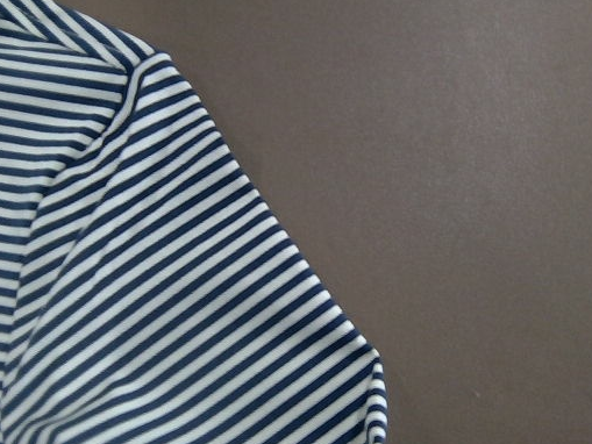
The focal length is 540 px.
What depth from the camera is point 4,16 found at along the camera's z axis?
21.1 centimetres

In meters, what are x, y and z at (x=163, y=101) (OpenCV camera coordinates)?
(-0.048, -0.043, 0.197)

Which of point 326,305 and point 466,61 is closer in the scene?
point 326,305

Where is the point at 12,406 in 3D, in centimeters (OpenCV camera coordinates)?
(-9.2, 6.0, 17.5)

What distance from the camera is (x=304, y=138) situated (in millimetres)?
195

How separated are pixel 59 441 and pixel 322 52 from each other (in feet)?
0.519

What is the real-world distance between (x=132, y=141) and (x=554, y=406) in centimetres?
16.6

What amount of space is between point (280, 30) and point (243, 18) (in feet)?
0.051

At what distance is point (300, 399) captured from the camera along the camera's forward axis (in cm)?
16.8

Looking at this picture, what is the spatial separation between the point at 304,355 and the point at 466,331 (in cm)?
5.4

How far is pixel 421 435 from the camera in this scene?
0.168 meters

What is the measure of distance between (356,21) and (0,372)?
0.576 feet

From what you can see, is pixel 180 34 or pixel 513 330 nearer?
pixel 513 330

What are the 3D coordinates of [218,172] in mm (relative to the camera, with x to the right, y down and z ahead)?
(-28, -17, 192)

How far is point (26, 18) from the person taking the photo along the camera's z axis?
212 mm

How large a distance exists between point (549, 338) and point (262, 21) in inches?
6.03

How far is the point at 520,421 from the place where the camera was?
0.166 meters

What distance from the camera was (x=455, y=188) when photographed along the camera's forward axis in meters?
0.186

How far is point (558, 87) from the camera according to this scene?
0.626 feet

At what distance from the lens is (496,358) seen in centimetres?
17.1

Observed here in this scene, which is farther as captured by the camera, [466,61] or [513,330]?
[466,61]
